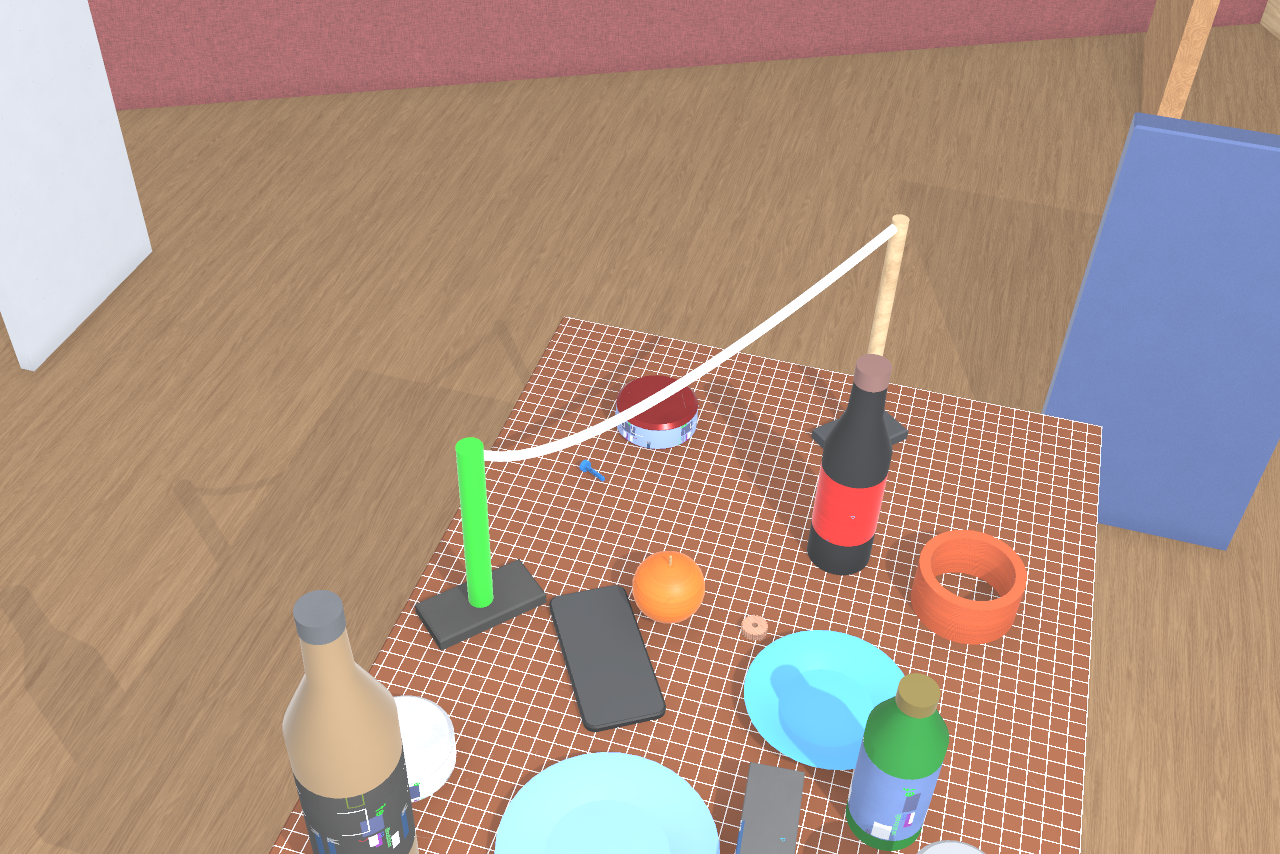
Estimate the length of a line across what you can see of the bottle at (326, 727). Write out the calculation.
True size ≈ 7.4 cm
Edges: (283, 734), (397, 717)
Size in pixels = √((397 − 283)² + (734 − 717)²) = 115 px
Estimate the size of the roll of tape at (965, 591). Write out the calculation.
True size ≈ 10.5 cm
Edges: (950, 639), (984, 534)
Size in pixels = √((984 − 950)² + (639 − 534)²) = 110 px
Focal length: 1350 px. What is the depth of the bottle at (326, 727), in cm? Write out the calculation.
Distance = focal length × true size ÷ size in pixels = 1350 × 7.4 ÷ 115 = 86.9 cm
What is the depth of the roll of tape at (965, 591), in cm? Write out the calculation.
Distance = focal length × true size ÷ size in pixels = 1350 × 10.5 ÷ 110 = 128.9 cm
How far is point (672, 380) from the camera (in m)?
1.409
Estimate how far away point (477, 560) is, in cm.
115.8
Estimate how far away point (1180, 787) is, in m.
2.149
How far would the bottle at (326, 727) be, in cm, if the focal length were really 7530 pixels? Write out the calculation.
Distance = focal length × true size ÷ size in pixels = 7530 × 7.4 ÷ 115 = 484.5 cm
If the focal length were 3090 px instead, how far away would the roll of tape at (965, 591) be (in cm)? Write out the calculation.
Distance = focal length × true size ÷ size in pixels = 3090 × 10.5 ÷ 110 = 295.0 cm
